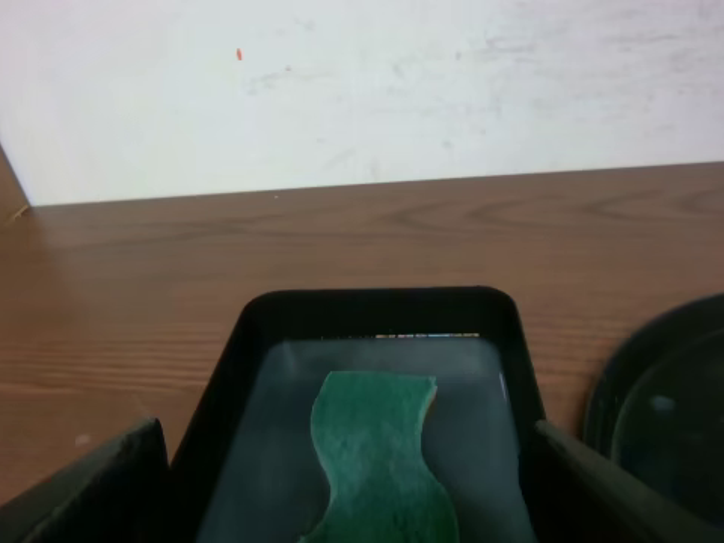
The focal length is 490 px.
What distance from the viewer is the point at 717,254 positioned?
41.7cm

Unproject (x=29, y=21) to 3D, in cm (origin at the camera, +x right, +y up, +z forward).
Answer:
(-37.7, 28.3, 53.6)

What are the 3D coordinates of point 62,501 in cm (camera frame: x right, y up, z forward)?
(-3.9, -3.0, 6.2)

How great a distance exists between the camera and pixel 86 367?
1.222ft

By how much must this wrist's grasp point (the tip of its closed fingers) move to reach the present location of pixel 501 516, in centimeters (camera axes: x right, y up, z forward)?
(7.3, -8.7, 14.8)

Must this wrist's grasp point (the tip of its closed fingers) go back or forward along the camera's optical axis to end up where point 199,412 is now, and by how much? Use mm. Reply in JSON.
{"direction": "forward", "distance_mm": 169}

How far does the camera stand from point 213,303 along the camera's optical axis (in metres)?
0.43

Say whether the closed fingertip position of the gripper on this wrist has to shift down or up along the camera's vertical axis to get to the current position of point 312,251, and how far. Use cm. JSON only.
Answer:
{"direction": "up", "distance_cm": 5.4}

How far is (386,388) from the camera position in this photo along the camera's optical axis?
0.28 m

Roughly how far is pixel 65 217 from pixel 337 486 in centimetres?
57.5

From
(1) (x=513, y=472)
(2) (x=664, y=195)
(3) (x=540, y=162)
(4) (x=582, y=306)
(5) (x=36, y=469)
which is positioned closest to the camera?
(1) (x=513, y=472)

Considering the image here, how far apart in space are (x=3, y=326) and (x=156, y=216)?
0.22 meters

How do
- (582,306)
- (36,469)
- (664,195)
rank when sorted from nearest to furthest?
1. (36,469)
2. (582,306)
3. (664,195)

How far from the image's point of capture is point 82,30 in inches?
21.11

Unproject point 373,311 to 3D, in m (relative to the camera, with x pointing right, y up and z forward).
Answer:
(0.008, -0.029, 0.355)

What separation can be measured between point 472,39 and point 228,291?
14.20 inches

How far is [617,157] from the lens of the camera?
57.3cm

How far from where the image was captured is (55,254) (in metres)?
0.54

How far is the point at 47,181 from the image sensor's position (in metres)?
0.64

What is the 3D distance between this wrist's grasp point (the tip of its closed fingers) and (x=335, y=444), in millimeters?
170

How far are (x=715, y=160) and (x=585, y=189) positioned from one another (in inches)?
6.47

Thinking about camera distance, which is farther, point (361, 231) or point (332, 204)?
point (332, 204)

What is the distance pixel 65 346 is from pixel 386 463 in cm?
30.4

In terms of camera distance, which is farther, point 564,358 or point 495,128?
point 495,128

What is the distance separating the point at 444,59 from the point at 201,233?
0.33 metres

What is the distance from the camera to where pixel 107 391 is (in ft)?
1.14

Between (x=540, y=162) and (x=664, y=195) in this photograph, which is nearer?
(x=664, y=195)
